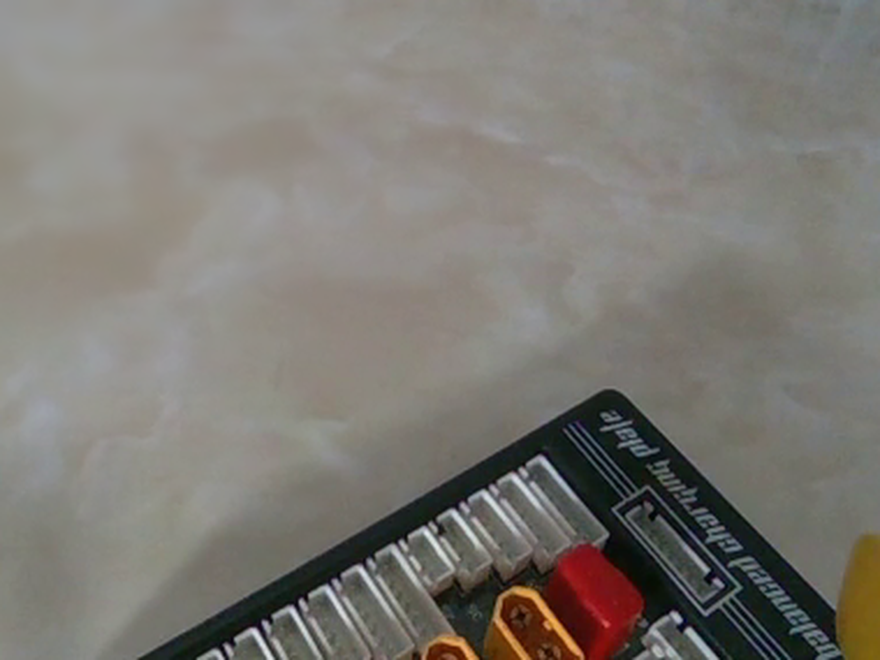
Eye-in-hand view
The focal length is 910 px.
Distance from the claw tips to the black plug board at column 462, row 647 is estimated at 5.9 centimeters.
